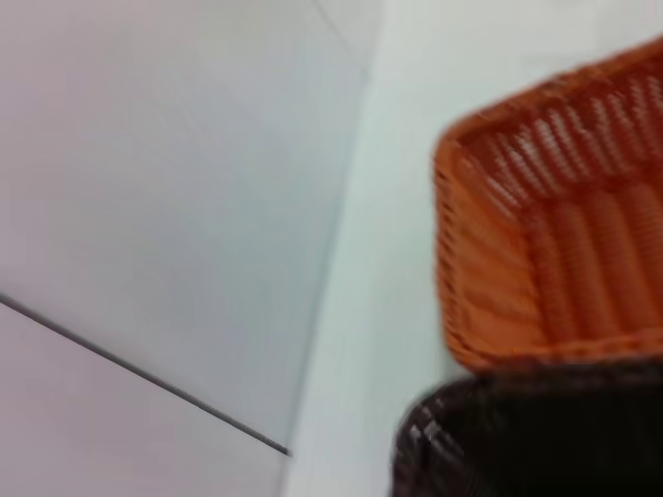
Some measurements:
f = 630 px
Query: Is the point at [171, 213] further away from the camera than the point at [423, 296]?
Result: no
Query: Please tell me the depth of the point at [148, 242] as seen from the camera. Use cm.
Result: 45.0 cm
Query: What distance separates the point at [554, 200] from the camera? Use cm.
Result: 53.1 cm
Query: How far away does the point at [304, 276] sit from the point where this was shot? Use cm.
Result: 59.6 cm
